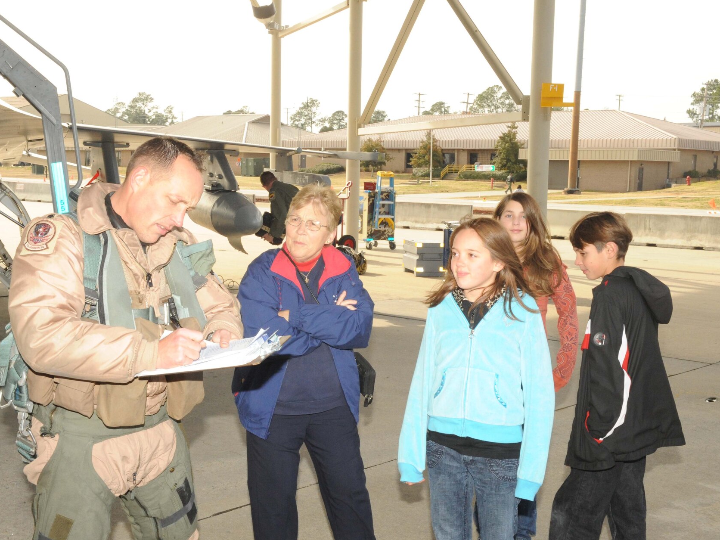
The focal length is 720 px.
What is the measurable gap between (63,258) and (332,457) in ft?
5.22

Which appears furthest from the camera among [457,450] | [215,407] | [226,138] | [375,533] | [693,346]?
[226,138]

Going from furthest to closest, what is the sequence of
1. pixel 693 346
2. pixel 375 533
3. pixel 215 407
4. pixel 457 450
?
pixel 693 346 > pixel 215 407 > pixel 375 533 > pixel 457 450

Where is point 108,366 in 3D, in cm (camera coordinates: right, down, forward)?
(-77, 29, 216)

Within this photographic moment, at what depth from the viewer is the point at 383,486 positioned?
471cm

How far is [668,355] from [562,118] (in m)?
63.4

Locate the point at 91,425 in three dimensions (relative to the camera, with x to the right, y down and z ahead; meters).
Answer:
(-0.94, 0.54, 2.47)

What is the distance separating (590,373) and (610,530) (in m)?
0.88

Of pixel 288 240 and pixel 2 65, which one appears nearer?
pixel 288 240

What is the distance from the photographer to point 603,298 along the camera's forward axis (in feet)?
10.9

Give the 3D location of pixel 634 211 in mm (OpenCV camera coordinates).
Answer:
(11242, -2406, 29635)

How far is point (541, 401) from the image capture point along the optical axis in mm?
2956

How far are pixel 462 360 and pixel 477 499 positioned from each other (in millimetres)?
587

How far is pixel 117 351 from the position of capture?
7.11 ft

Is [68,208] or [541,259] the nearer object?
[541,259]

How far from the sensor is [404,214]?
27346mm

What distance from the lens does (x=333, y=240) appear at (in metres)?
4.60

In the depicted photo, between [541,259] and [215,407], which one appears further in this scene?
[215,407]

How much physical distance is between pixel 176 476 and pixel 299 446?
0.69 metres

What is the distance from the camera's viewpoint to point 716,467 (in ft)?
16.6

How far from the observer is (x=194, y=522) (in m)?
2.84

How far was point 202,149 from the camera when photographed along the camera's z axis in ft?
36.3

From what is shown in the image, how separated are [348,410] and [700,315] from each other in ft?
28.7
